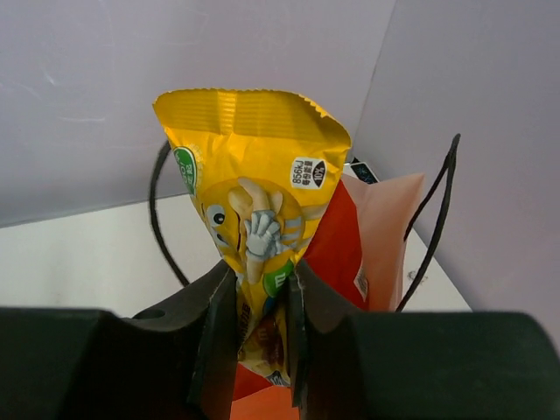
Q: Are my fingertips within 2.8 centimeters of the yellow packet at 254,227? Reply YES or NO.
A: NO
